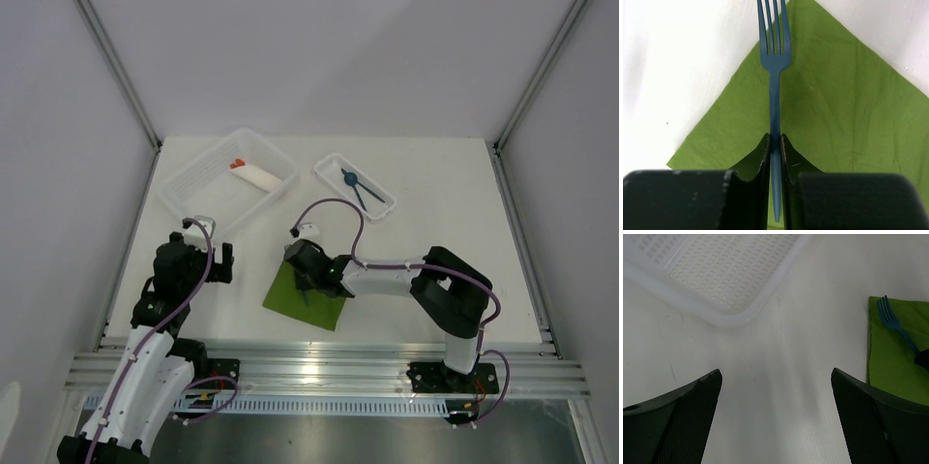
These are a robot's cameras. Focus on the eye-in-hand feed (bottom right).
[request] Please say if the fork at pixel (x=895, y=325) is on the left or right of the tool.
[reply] My answer: right.
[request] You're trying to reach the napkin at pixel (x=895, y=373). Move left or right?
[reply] Right for the napkin at pixel (x=895, y=373).
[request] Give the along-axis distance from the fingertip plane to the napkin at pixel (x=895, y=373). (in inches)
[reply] 2.3 in forward.
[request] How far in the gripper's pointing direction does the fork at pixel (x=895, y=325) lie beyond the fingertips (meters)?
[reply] It's 0.114 m.
